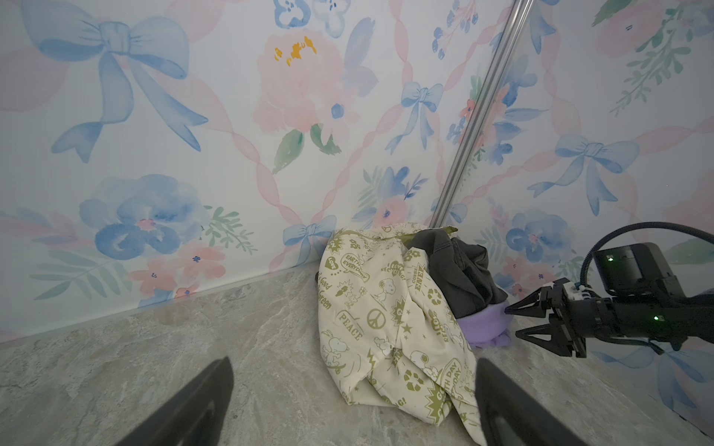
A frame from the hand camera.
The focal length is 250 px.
Prompt: Need to know the nearer one: the lavender cloth at (484, 323) or pixel (522, 419). Reply in plain English.
Response: In this photo, of the lavender cloth at (484, 323) and pixel (522, 419), the one closer to the camera is pixel (522, 419).

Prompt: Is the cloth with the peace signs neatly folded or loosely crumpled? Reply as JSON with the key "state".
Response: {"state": "loosely crumpled"}

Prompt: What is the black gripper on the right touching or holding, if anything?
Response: A lavender cloth, it seems

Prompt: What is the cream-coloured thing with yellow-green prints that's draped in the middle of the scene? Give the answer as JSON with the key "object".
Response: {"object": "patterned cloth"}

Prompt: Judging from the image, how far is the lavender cloth at (484, 323) from pixel (522, 419)? Reply in plain English.
Response: Going straight from the lavender cloth at (484, 323) to pixel (522, 419) covers 48.9 centimetres.

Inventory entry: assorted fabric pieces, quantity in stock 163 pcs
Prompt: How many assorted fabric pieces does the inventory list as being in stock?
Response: The inventory lists 163 pcs of assorted fabric pieces in stock.

